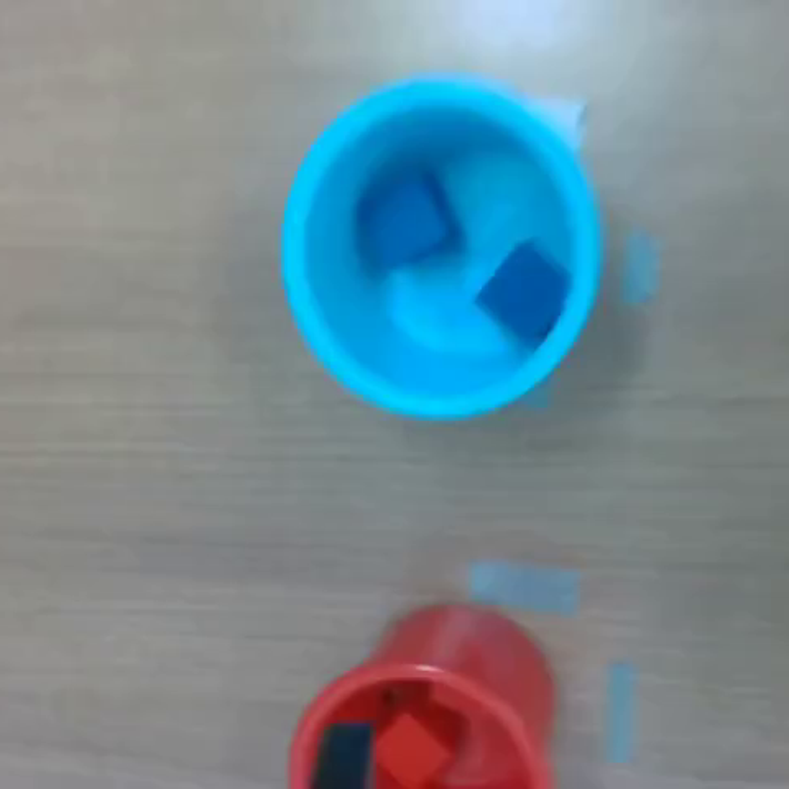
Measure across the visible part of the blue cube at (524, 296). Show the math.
Physical span ≈ 2.8 cm
Opposite edges: (503, 325), (553, 261)
Span in pixels = √((553 - 503)² + (325 - 261)²) = 81 px
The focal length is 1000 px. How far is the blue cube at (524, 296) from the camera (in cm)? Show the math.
Depth = focal length · physical span / span in pixels = 1000 · 2.8 / 81 = 34.6 cm
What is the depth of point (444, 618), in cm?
39.2
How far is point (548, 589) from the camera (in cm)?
40.1
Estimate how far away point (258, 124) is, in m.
0.383
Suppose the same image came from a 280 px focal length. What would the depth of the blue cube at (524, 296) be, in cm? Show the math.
Depth = focal length · physical span / span in pixels = 280 · 2.8 / 81 = 9.7 cm
